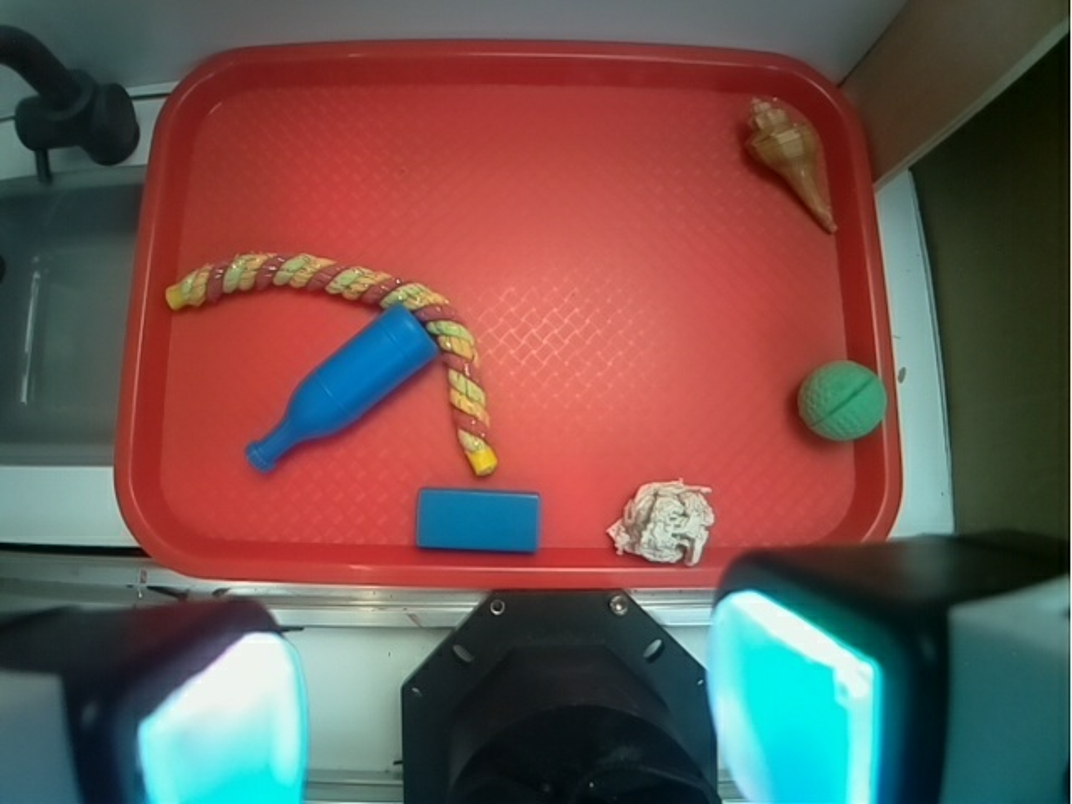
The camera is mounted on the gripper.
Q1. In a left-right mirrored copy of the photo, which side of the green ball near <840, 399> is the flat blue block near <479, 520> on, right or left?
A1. right

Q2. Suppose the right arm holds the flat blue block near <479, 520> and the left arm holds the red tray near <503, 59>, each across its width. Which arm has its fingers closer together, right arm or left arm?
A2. right arm

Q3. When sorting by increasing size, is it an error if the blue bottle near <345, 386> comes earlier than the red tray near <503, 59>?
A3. no

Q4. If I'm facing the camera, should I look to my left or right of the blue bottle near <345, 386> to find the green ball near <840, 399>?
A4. left

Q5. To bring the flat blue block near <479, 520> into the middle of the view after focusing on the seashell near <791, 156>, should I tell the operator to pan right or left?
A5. left

